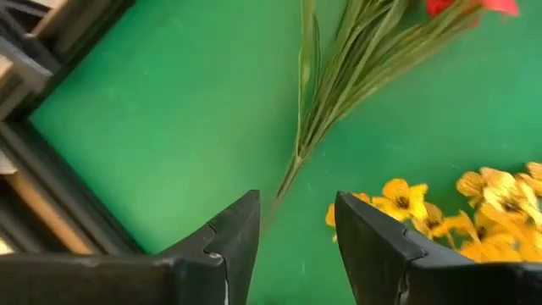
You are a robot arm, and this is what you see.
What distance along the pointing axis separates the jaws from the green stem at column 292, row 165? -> ~78 mm
